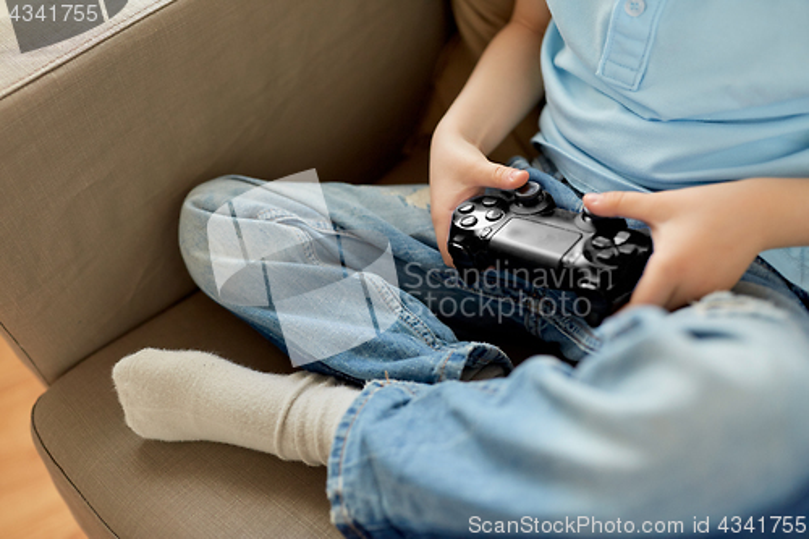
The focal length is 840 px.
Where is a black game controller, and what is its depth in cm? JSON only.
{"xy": [549, 246], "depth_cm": 63.2}
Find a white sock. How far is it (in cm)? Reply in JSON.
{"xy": [228, 403], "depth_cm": 69.1}
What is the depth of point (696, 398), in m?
0.509
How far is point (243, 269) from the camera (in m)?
0.732
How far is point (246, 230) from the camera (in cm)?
73.8
